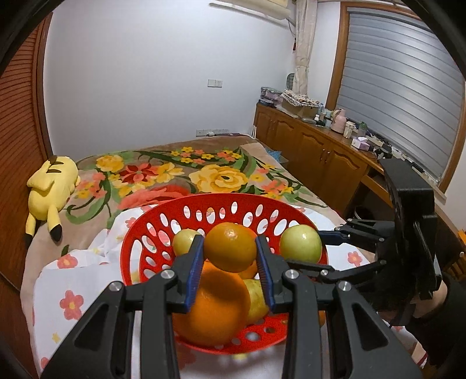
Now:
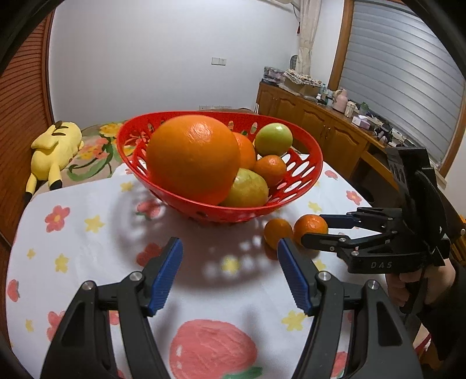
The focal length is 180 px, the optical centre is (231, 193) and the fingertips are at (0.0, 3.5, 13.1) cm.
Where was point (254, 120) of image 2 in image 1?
[261, 202]
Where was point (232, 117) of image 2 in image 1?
[236, 198]
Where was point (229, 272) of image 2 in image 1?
[239, 360]
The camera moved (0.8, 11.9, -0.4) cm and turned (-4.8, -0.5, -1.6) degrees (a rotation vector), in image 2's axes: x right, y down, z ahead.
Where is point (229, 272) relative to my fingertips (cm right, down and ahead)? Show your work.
Match in image 1: (239, 360)
Lens distortion: too large to triangulate
Estimated depth: about 17.7 cm
Right of the camera: about -0.3 cm
Down from the camera: about 8.4 cm
Offset = (right, down, depth) - fingertips = (-0.3, 8.4, 17.7) - (0.0, 3.5, 13.1) = (-0.3, 4.9, 4.6) cm
Between the fingers? no
